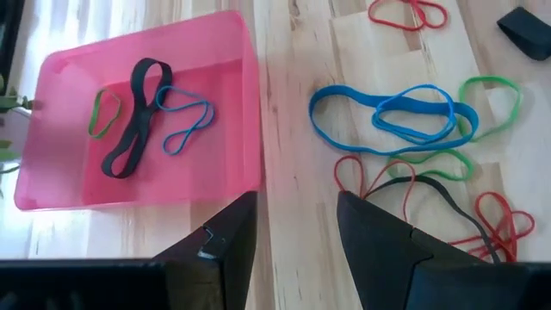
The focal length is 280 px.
I'm trying to aim at the pink bin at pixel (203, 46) — tell me the sideways and up/down shift.
A. right: 3.7 in and down: 2.6 in
B. right: 3.7 in and up: 2.6 in
C. left: 3.7 in and up: 2.6 in
D. left: 3.7 in and down: 2.6 in
C. left: 3.7 in and up: 2.6 in
What is the projected distance from the fingertips to the black strap at pixel (136, 130) along the approach direction?
A. 19.0 in
B. 83.5 in
C. 9.1 in
D. 39.9 in
C. 9.1 in
Compute the distance along the gripper's forward axis from the finger tips to the pink bin.
A. 9.6 in
B. 27.8 in
C. 13.7 in
D. 19.5 in
A. 9.6 in
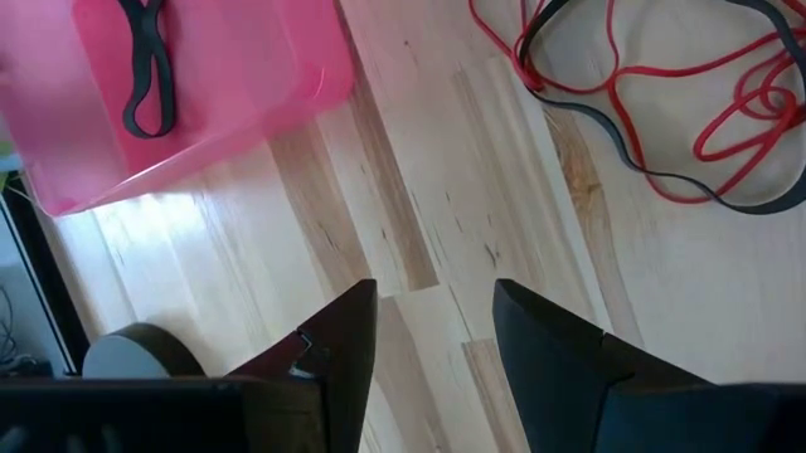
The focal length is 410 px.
I'm trying to aim at the pink bin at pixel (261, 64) — tell me the sideways and up/down shift.
A. left: 4.2 in and up: 2.6 in
B. right: 4.2 in and down: 2.6 in
C. left: 4.2 in and down: 2.6 in
D. right: 4.2 in and up: 2.6 in
A. left: 4.2 in and up: 2.6 in
What is the projected distance from the fingertips to the pink bin along the approach direction?
A. 1.7 in
B. 3.6 in
C. 7.7 in
D. 0.8 in
C. 7.7 in
Compute the distance along the gripper's forward axis from the finger tips to the black strap at pixel (778, 205).
A. 2.9 in
B. 1.7 in
A. 2.9 in
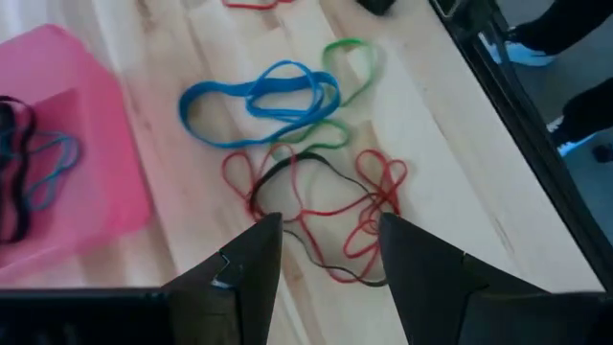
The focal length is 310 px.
I'm trying to aim at the pink bin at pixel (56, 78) — tell me the sideways and up/down shift.
A. left: 10.2 in and up: 1.7 in
B. right: 10.2 in and up: 1.7 in
C. right: 10.2 in and down: 1.7 in
D. left: 10.2 in and down: 1.7 in
A. left: 10.2 in and up: 1.7 in
What is the projected distance from the fingertips to the pink bin along the approach direction?
A. 2.1 in
B. 4.2 in
C. 8.6 in
D. 1.0 in
C. 8.6 in
Compute the distance along the gripper's forward axis from the finger tips to the black strap at pixel (305, 156).
A. 13.1 in
B. 6.7 in
C. 3.4 in
D. 25.8 in
B. 6.7 in
